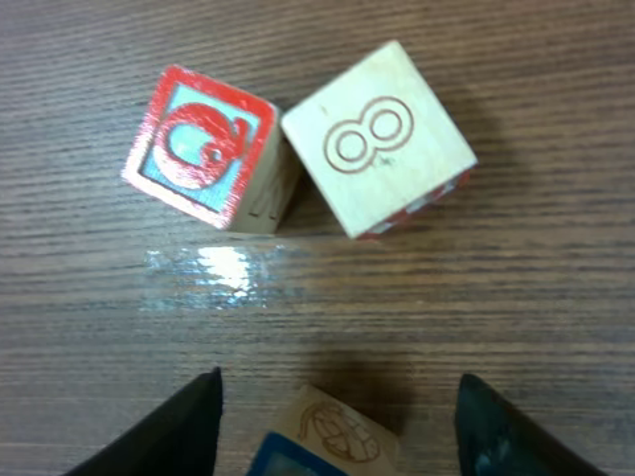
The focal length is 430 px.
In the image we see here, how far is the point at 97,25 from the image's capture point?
13.8 cm

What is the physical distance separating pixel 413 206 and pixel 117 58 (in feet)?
0.349

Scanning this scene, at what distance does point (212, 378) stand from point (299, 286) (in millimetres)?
38

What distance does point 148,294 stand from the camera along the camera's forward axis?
0.132m

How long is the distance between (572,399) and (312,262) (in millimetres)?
75

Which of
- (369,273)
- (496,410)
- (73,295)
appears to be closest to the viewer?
(496,410)

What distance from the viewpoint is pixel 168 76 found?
3.82 inches

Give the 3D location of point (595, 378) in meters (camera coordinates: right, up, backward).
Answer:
(0.069, -0.035, -0.102)

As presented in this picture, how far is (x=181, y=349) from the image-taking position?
0.129 metres

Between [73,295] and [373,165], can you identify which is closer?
[373,165]

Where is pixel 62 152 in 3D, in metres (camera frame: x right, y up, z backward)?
(-0.081, 0.027, -0.140)

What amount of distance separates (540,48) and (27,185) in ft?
0.521

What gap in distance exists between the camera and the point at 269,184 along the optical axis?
0.102 meters

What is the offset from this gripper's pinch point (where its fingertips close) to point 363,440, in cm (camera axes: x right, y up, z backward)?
(0.6, -1.3, -0.6)

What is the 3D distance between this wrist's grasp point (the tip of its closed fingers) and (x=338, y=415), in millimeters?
16

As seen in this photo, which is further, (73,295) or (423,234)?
(73,295)

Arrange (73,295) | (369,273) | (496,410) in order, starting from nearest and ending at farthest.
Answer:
(496,410) → (369,273) → (73,295)

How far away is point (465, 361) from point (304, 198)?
2.39 inches

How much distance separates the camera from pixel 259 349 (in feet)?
0.404

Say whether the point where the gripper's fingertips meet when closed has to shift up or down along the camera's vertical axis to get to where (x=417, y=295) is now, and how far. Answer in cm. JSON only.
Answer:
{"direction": "up", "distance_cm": 1.9}

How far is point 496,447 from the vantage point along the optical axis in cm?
7.0

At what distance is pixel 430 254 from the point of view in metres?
0.112

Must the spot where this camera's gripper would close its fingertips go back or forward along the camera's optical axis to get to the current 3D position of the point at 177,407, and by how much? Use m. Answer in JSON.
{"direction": "back", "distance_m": 0.019}

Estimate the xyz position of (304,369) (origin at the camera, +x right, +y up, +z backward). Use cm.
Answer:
(-0.3, -3.7, -12.0)

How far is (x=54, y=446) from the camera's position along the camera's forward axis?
14.0 cm

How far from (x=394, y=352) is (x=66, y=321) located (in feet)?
0.338
